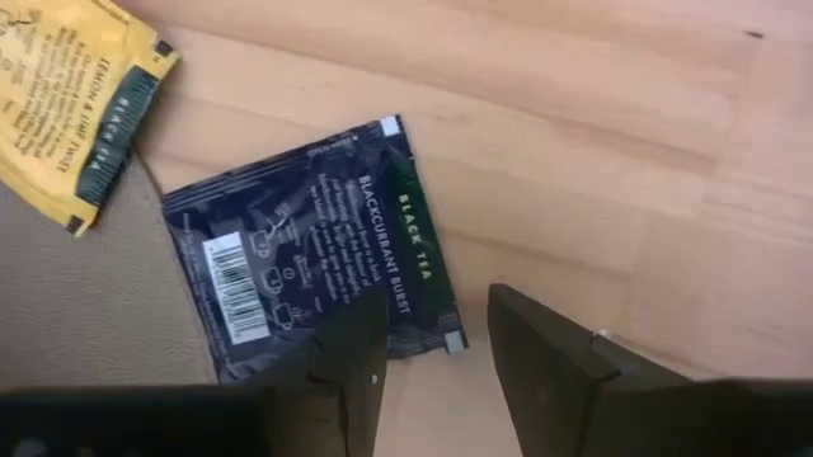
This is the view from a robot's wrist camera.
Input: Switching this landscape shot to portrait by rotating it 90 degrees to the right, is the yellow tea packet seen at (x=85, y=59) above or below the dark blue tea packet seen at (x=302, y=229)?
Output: above
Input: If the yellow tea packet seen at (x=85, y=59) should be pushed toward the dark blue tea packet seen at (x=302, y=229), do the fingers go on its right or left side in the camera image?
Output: left
